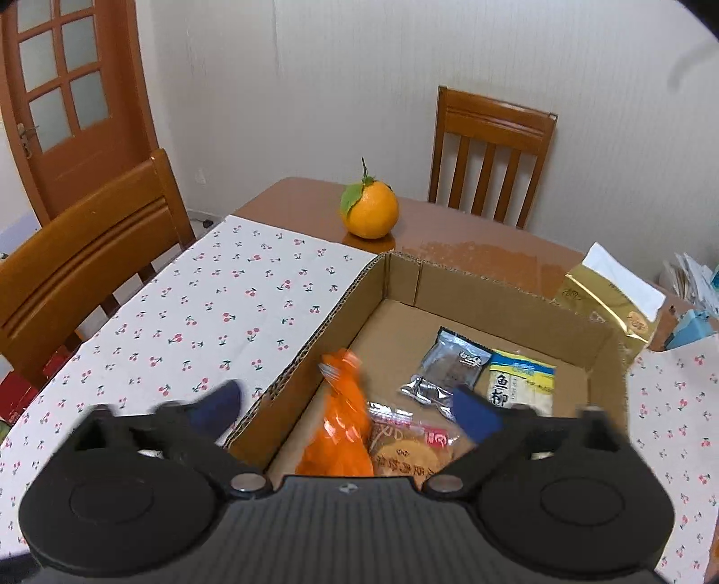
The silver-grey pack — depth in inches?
10.8
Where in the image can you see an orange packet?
(341, 422)
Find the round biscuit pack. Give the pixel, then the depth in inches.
(404, 454), 8.3 inches
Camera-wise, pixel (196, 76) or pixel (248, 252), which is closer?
pixel (248, 252)
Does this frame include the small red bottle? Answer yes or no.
No.
